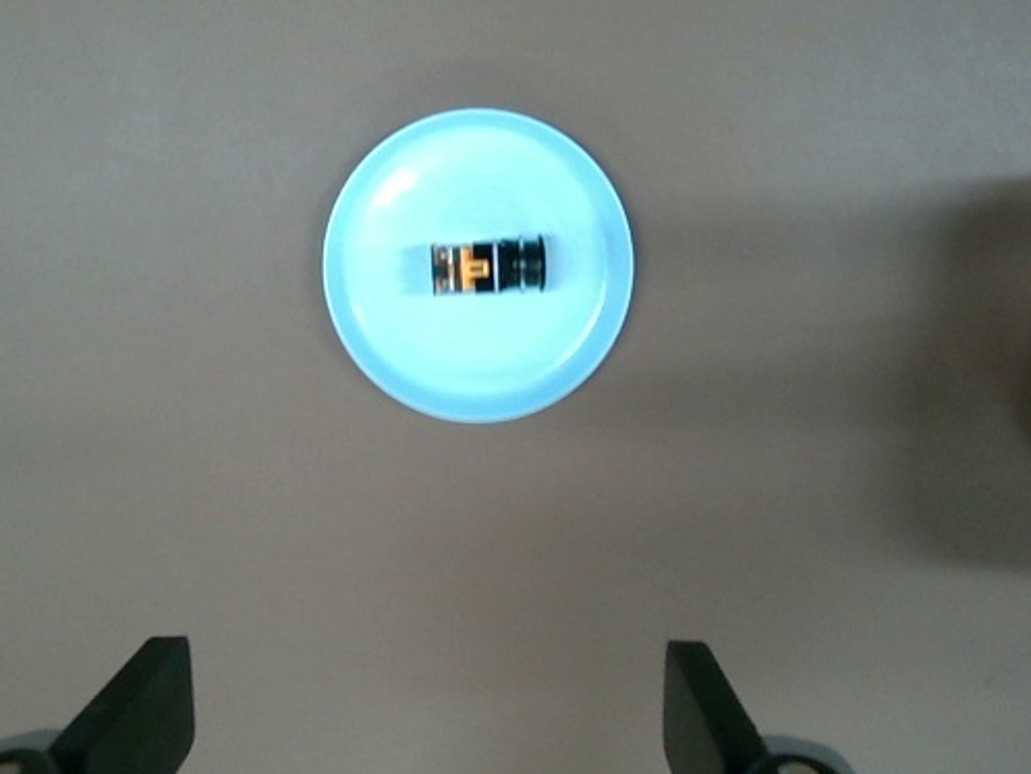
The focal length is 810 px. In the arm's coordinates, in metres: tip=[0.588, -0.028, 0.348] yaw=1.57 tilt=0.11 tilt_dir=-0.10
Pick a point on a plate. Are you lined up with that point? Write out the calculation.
Plate: pixel (474, 370)
Spot straight below the gripper: (469, 373)
Offset right in the picture ≈ 0.003 m
Offset up in the picture ≈ 0.002 m
Picture right, in the arm's axes = (cos(yaw), sin(yaw)) = (cos(1.57), sin(1.57)) = (0.001, 1.000)
Picture up, in the arm's axes = (-sin(yaw), cos(yaw)) = (-1.000, 0.001)
Move = offset right × picture right + offset up × picture up = 0.003 × (0.001, 1.000) + 0.002 × (-1.000, 0.001) = (-0.002, 0.003) m
Goal = tip + move = (0.588, -0.028) + (-0.002, 0.003) = (0.586, -0.025) m
Length of the move = √((-0.002)² + 0.003²) = 0.004 m
Lined up (within 0.02 m)? 0.004 < 0.02, so yes
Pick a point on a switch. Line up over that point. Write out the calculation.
Switch: pixel (486, 266)
Spot straight below the gripper: (469, 373)
Offset right in the picture ≈ 0.012 m
Offset up in the picture ≈ 0.068 m
Picture right, in the arm's axes = (cos(yaw), sin(yaw)) = (cos(1.57), sin(1.57)) = (0.001, 1.000)
Picture up, in the arm's axes = (-sin(yaw), cos(yaw)) = (-1.000, 0.001)
Move = offset right × picture right + offset up × picture up = 0.012 × (0.001, 1.000) + 0.068 × (-1.000, 0.001) = (-0.068, 0.012) m
Goal = tip + move = (0.588, -0.028) + (-0.068, 0.012) = (0.520, -0.016) m
Length of the move = √((-0.068)² + 0.012²) = 0.069 m
Lined up before the move (within 0.02 m)? 0.069 ≥ 0.02, so no
